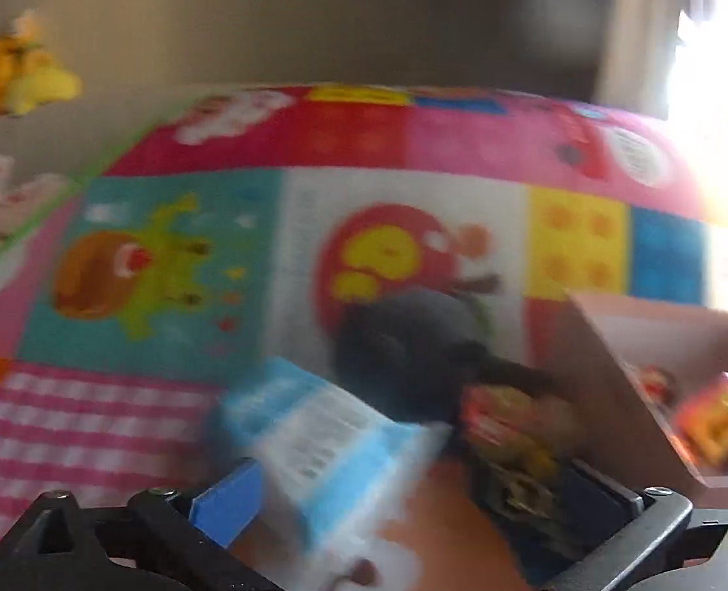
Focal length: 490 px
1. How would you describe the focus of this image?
The image is noticeably blurred, and few details are sharp.
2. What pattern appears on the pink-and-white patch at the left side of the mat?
Gingham
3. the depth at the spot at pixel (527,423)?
257mm.
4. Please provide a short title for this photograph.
Gripper Above a Colourful Playmat
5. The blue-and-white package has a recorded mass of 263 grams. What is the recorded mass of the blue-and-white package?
The recorded mass of the blue-and-white package is 263 grams.
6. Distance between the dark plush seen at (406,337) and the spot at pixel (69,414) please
224mm.
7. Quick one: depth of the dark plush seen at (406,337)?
262mm.
